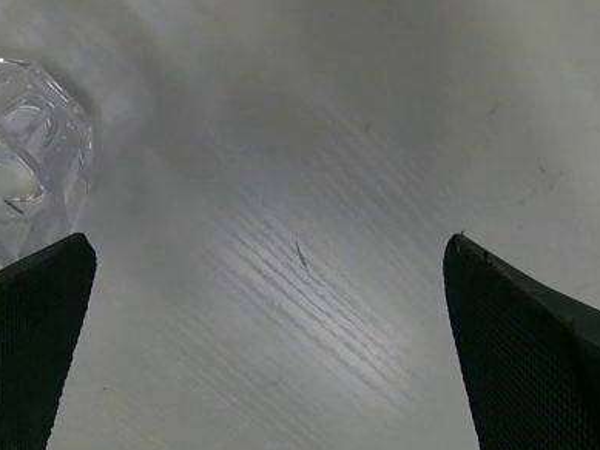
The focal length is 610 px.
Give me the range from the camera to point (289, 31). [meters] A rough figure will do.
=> Approx. 0.19 meters.
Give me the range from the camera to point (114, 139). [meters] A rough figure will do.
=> Approx. 0.21 meters.
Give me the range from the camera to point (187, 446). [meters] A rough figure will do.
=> Approx. 0.29 meters.
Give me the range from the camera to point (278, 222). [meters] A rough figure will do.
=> Approx. 0.23 meters.
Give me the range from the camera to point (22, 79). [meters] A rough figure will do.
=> Approx. 0.19 meters.
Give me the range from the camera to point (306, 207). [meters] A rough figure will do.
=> Approx. 0.22 meters.
